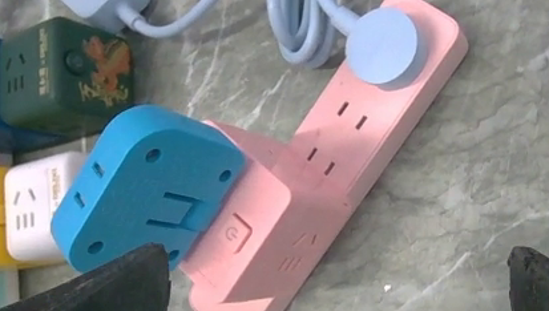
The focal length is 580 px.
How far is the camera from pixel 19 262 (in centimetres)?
36.5

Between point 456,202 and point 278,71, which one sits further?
point 278,71

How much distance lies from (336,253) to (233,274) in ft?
0.29

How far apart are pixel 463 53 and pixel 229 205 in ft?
0.46

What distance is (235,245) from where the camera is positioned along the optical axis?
23.7 cm

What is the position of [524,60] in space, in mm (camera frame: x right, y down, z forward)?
(123, -47, 271)

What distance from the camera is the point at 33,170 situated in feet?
1.15

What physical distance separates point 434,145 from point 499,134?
33 mm

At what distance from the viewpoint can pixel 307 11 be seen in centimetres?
31.2

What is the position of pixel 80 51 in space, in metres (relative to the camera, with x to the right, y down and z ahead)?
(-0.113, -0.061, 0.363)

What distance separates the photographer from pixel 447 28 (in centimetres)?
26.6

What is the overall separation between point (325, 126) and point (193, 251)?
0.302 feet

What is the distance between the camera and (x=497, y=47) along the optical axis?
279 mm

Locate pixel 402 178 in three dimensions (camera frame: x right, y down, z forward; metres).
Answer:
(0.067, 0.012, 0.297)

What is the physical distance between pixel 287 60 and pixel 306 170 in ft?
0.25

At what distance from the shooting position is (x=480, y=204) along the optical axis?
27.3cm

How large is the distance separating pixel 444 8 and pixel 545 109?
0.08 meters

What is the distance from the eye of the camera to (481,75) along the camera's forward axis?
0.28m

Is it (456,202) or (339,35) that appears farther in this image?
(339,35)

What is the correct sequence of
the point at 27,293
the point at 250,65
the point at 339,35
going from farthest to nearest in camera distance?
1. the point at 27,293
2. the point at 250,65
3. the point at 339,35

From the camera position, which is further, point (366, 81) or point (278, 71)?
point (278, 71)

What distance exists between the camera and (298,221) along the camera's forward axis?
244 mm

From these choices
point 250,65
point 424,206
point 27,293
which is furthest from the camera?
point 27,293
